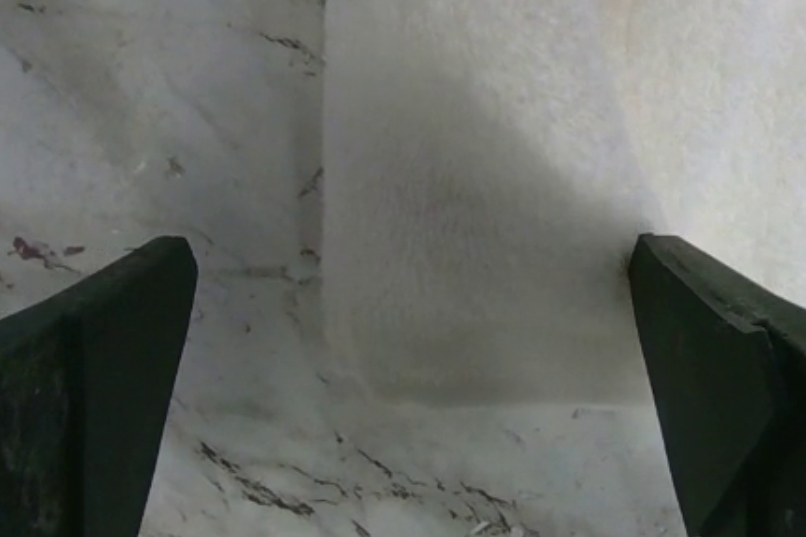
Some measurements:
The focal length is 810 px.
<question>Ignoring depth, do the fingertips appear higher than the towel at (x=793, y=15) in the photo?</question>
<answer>no</answer>
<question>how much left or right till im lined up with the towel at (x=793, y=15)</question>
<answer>right by 8.2 centimeters</answer>
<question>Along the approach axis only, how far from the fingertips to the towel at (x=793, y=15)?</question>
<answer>approximately 5.2 centimeters</answer>
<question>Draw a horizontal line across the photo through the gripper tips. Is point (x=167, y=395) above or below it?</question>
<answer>below</answer>
